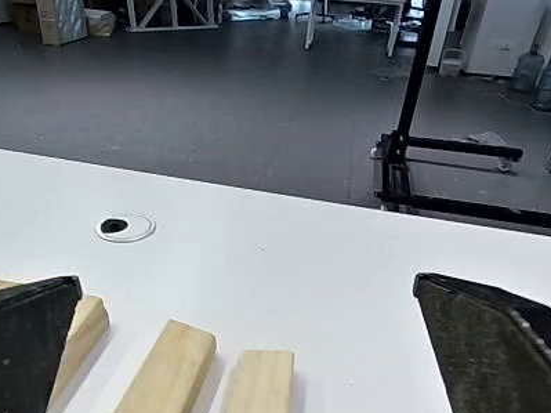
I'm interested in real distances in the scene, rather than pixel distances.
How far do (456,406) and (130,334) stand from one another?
0.259 m

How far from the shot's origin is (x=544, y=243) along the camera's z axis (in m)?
0.462

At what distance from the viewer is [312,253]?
40.9 cm

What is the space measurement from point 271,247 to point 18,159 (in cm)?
38.2

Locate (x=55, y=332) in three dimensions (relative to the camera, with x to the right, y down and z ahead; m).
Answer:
(-0.046, 0.026, 0.081)

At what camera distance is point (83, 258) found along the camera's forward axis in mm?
370

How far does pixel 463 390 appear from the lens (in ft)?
0.261

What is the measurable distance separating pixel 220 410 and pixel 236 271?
0.482ft

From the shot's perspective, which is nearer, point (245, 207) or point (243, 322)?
point (243, 322)

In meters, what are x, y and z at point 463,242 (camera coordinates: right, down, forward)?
(0.192, 0.039, 0.452)

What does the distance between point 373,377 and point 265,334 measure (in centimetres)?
8.0

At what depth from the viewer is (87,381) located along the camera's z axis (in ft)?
0.823

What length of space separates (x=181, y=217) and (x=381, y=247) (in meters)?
0.211

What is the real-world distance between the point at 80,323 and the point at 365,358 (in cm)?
19.9

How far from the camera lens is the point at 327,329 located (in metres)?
0.318

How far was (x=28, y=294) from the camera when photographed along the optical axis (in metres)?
0.075

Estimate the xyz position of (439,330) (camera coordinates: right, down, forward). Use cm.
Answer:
(3.5, 2.7, 9.0)

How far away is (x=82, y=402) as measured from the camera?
0.237 metres

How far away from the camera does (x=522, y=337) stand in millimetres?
66
